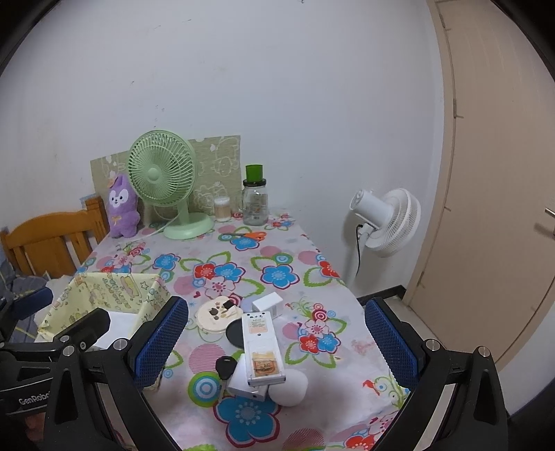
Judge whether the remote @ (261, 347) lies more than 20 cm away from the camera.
Yes

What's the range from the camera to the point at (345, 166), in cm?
80.6 cm

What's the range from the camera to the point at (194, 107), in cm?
58.3 cm

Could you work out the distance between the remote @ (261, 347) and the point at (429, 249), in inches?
48.6 in

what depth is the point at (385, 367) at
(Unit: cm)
24.1 cm

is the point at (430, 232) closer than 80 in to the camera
Yes

